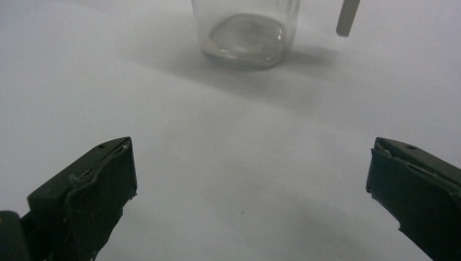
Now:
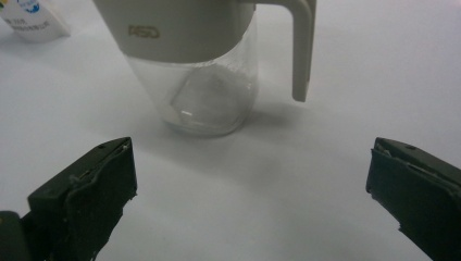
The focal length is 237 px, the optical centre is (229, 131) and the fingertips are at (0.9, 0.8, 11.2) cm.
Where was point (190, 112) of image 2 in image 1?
[230, 47]
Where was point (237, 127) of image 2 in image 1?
[277, 63]
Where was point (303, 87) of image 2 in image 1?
[351, 20]
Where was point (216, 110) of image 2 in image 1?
[256, 46]
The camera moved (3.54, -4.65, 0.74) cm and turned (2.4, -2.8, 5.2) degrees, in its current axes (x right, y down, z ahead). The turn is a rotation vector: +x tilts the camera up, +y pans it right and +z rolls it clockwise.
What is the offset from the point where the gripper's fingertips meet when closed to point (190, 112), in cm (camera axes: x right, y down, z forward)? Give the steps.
Match in image 1: (230, 47)
Lens distortion: small
With the camera's turn undone = (230, 47) rotated by (-2.4, 2.8, -5.2) degrees = (234, 58)
Disparity in y = 58 - 112 = -54 px
Pixels from centre = 58 - 131 = -73 px
Depth = (focal length × move down - pixels from centre × move ahead) / disparity = (237 × (-4.65) - (-73) × 0.74) / (-54) = (-1102.05 - (-54.02)) / (-54) = -1048.03 / (-54) = 19.4 cm
Right of the camera = (x - centre x) × depth / focal length = (190 - 229) × 19.4 / 237 = -3.2 cm
Down from the camera = (y - centre y) × depth / focal length = (112 - 131) × 19.4 / 237 = -1.6 cm
Offset = (right, down, depth) - fingertips = (-3.2, -1.6, 19.4) - (0.9, 0.8, 11.2) = (-4.1, -2.4, 8.2) cm
Between the fingers? no
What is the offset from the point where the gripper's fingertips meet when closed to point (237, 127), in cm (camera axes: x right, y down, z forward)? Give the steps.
Match in image 1: (277, 63)
Lens distortion: small
With the camera's turn undone = (277, 63) rotated by (-2.4, 2.8, -5.2) degrees = (283, 68)
Disparity in y = 68 - 127 = -59 px
Pixels from centre = 68 - 131 = -63 px
Depth = (focal length × move down - pixels from centre × move ahead) / disparity = (237 × (-4.65) - (-63) × 0.74) / (-59) = (-1102.05 - (-46.62)) / (-59) = -1055.43 / (-59) = 17.9 cm
Right of the camera = (x - centre x) × depth / focal length = (237 - 229) × 17.9 / 237 = 0.6 cm
Down from the camera = (y - centre y) × depth / focal length = (127 - 131) × 17.9 / 237 = -0.3 cm
Offset = (right, down, depth) - fingertips = (0.6, -0.3, 17.9) - (0.9, 0.8, 11.2) = (-0.3, -1.1, 6.7) cm
Between the fingers? no
